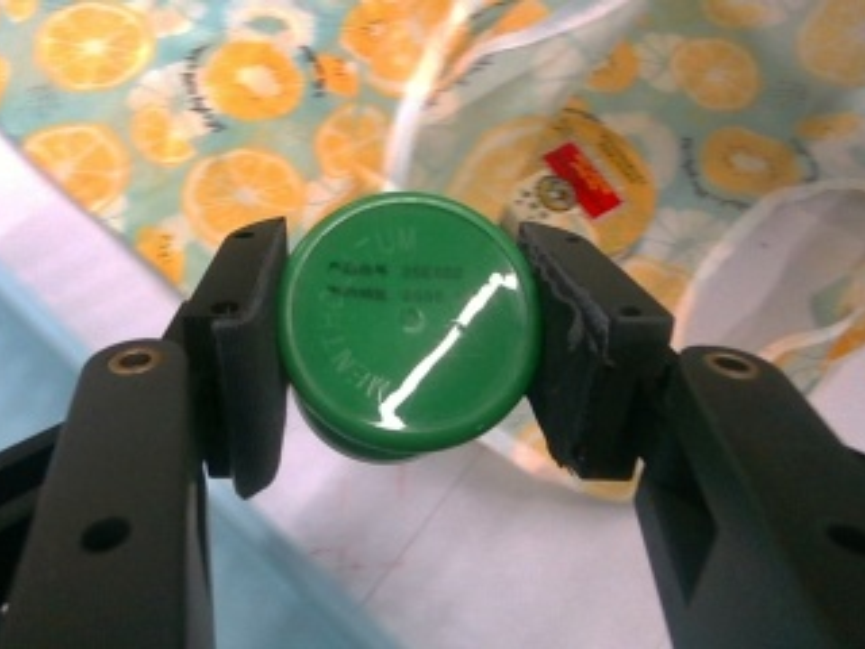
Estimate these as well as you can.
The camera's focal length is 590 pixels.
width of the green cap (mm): 35
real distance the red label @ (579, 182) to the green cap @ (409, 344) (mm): 204
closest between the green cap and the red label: green cap
